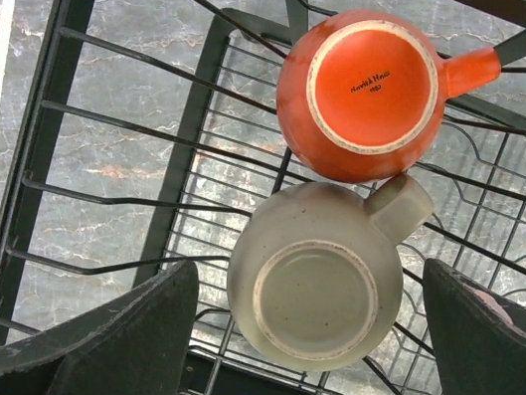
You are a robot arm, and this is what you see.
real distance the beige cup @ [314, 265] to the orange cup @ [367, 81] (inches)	2.3
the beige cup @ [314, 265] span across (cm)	5.7
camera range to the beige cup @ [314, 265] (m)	0.133
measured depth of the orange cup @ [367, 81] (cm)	12.6
